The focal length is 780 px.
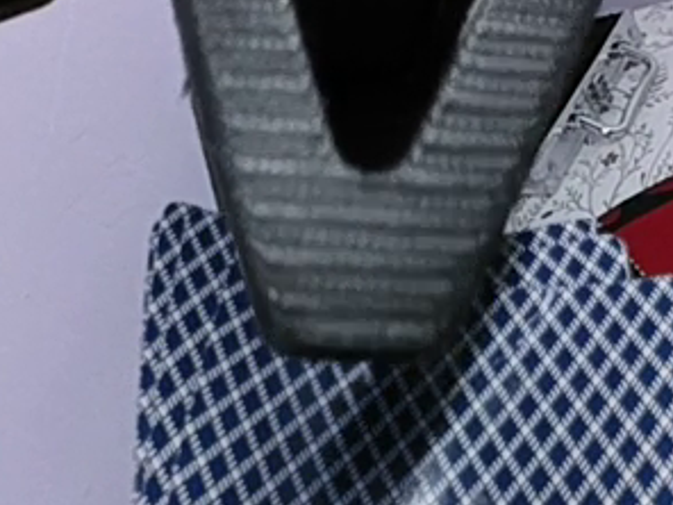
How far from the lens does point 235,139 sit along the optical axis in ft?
0.202

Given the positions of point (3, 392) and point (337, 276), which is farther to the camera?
point (3, 392)

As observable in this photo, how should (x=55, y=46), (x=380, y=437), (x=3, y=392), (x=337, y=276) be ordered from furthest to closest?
(x=55, y=46) → (x=3, y=392) → (x=380, y=437) → (x=337, y=276)

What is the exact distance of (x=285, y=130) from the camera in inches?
2.43

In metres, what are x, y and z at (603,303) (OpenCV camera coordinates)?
(0.031, 0.006, 0.087)

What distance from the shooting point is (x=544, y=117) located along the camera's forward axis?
6.4 centimetres

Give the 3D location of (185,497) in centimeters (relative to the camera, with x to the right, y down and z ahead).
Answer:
(-1.6, 2.6, 7.8)

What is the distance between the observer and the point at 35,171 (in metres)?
0.575

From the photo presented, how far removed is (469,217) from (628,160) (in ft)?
1.643

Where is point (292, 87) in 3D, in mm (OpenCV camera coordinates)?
(-4, -13, 62)

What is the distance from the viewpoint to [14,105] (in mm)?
567

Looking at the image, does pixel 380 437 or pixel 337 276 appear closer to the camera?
pixel 337 276

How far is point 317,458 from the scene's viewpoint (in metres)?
0.081

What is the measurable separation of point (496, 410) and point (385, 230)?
0.031m

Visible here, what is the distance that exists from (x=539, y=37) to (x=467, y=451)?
43 mm

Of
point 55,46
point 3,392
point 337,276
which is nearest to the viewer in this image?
point 337,276

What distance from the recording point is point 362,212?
61 millimetres

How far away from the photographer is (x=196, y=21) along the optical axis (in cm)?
6.2

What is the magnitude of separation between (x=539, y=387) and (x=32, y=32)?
1.963ft

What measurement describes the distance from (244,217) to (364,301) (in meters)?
0.012

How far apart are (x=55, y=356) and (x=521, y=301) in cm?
54.2

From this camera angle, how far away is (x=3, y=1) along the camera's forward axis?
13.3cm

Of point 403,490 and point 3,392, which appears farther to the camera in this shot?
point 3,392
